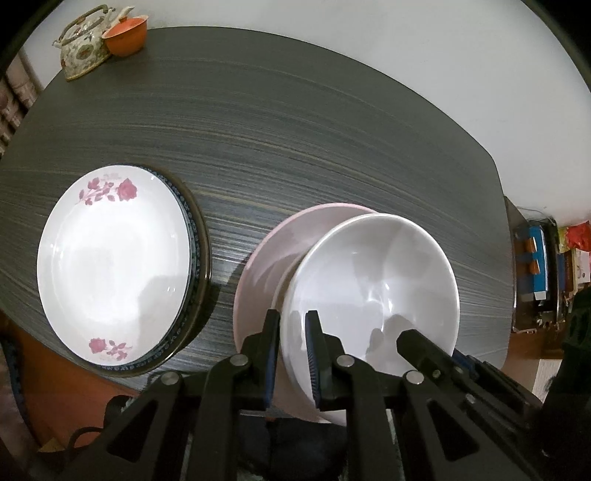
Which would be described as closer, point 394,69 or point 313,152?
point 313,152

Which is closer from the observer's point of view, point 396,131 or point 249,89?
point 249,89

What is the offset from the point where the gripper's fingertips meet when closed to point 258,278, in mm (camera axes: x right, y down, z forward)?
(-25, -17, 36)

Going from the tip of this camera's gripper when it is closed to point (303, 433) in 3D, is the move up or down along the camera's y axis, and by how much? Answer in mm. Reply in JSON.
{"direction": "down", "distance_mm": 218}

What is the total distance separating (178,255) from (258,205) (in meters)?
0.09

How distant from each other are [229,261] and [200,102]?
207mm

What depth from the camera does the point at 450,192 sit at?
0.32 meters

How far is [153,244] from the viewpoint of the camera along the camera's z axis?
18.0 cm

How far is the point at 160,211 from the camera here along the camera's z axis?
0.18 m

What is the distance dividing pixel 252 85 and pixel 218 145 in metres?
0.12

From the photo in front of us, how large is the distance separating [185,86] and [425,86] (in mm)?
489

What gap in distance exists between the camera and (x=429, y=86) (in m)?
0.34

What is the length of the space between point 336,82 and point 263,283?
33.9 cm

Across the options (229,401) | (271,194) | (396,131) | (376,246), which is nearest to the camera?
(229,401)

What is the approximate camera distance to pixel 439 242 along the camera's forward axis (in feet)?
0.96

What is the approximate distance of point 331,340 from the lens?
9.2 centimetres

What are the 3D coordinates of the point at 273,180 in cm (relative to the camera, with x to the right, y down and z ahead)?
(-2.0, -7.8, 23.5)

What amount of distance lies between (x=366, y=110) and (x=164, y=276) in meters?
0.35

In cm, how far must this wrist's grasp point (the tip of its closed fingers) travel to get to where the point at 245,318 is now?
4.3

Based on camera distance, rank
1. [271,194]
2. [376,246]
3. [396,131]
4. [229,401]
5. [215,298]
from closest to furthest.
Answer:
[229,401], [376,246], [215,298], [271,194], [396,131]

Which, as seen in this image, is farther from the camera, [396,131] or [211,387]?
[396,131]

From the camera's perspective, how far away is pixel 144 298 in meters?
0.17

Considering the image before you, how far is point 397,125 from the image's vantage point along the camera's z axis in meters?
0.31

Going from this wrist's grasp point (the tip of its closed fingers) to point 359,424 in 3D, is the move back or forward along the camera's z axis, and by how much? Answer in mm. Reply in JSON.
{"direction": "back", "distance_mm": 83}

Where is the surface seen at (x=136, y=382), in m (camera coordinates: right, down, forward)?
(-0.156, 0.128, 0.163)

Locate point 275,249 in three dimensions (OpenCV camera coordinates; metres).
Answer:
(-0.013, -0.003, 0.173)

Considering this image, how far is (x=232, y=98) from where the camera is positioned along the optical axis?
0.24 m
